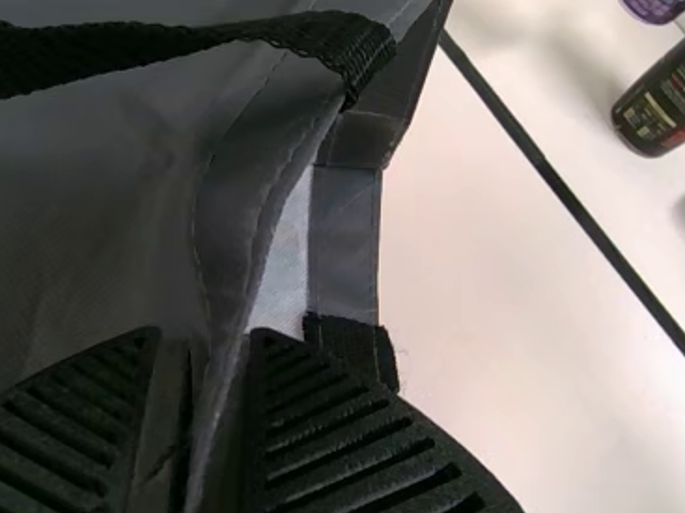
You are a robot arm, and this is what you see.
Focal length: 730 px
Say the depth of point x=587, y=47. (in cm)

Approximately 68.0 cm.

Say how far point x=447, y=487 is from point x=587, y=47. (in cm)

Straight line: 66.0 cm.

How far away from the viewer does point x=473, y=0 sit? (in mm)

Looks like 639 mm.

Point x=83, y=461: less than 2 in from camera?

No

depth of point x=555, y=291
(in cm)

Estimated at 52.1 cm.

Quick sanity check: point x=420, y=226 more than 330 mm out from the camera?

Yes

